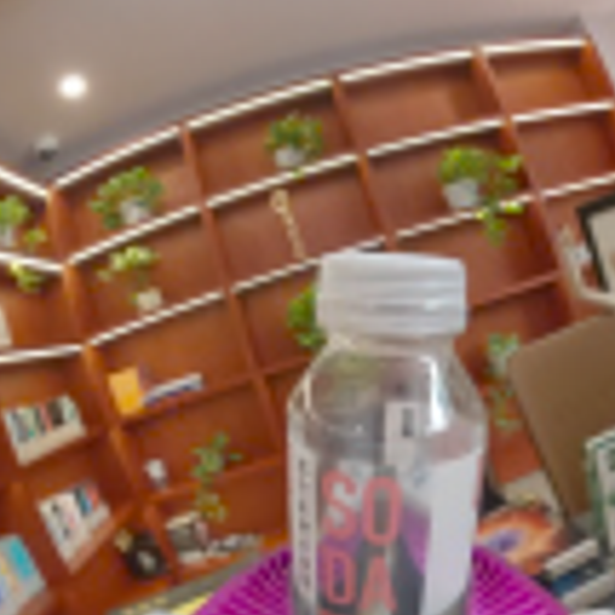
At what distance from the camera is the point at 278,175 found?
246.8cm

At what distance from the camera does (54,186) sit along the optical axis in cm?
254.4

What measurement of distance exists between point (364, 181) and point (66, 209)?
1697mm

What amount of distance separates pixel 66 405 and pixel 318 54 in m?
2.27

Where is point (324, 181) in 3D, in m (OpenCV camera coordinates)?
(0.080, -0.672, 2.609)

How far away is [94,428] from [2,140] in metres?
1.65

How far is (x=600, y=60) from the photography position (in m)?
2.28

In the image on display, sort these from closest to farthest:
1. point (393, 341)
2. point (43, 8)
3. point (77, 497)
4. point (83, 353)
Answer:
1. point (393, 341)
2. point (43, 8)
3. point (77, 497)
4. point (83, 353)

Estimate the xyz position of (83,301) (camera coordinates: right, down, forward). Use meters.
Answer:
(-1.260, -0.049, 2.616)

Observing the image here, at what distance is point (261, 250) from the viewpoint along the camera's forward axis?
8.639 ft

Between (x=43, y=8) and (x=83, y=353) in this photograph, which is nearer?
(x=43, y=8)

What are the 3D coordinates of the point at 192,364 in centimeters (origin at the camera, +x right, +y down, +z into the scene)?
(-63.1, 30.3, 267.5)

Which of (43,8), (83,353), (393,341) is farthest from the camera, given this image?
(83,353)

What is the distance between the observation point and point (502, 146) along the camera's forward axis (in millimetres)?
2495

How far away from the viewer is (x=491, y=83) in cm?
236.1

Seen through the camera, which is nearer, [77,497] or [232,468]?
[77,497]

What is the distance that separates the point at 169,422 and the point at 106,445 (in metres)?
0.40

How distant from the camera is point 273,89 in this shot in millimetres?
2476

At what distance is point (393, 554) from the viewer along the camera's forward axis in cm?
9.0

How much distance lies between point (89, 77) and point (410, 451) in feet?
8.17

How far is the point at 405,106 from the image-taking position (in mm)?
2603

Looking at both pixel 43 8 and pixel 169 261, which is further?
pixel 169 261

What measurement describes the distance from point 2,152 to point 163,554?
7.966ft
